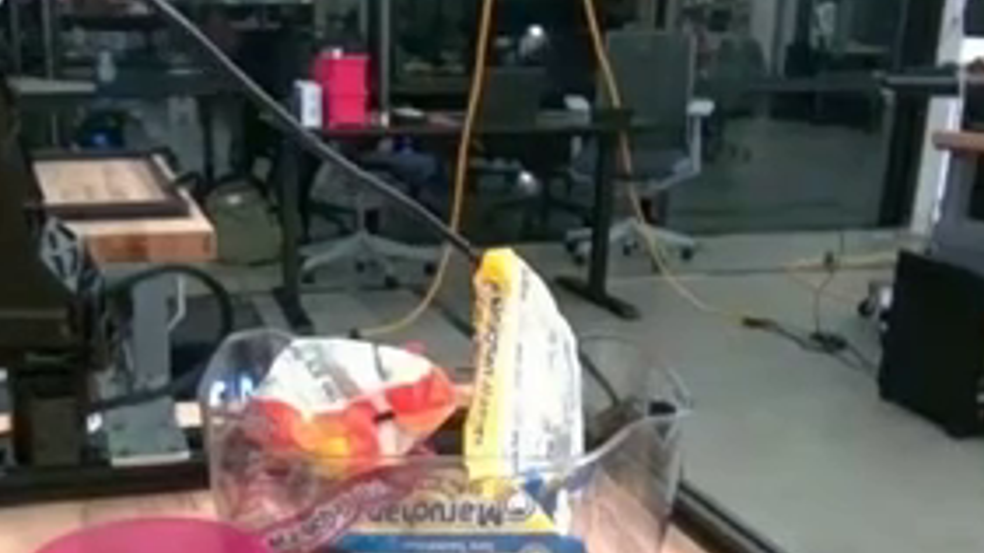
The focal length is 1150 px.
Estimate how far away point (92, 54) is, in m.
4.248
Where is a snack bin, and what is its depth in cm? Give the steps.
Position in the image: (548, 537)
Endpoints: (210, 463), (675, 473)
Span in pixels = √((675 − 210)² + (473 − 463)²) = 465 px
True span ≈ 25.0 cm
Distance = focal length × true span ÷ span in pixels = 1150 × 25.0 ÷ 465 = 61.8 cm
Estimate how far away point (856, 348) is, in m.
4.031
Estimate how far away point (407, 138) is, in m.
3.717
